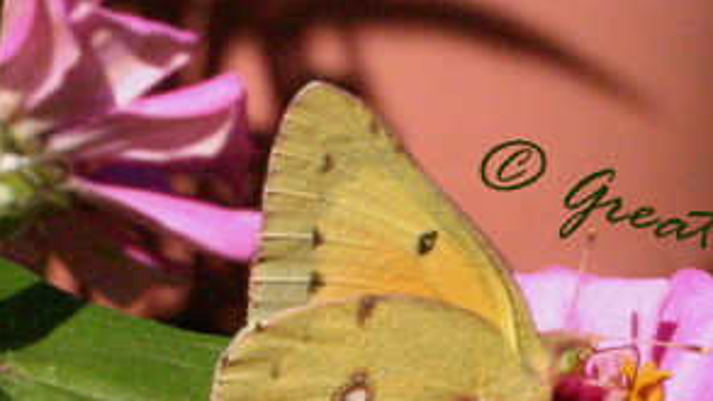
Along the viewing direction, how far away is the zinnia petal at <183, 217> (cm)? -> 27.4 cm
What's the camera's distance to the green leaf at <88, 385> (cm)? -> 24.4 cm
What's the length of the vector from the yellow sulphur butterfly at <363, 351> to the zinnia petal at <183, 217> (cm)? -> 3.1 cm
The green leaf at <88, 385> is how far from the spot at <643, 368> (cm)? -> 5.8 cm
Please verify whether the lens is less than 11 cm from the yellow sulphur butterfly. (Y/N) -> N
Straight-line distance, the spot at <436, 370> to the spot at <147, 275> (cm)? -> 4.8 cm
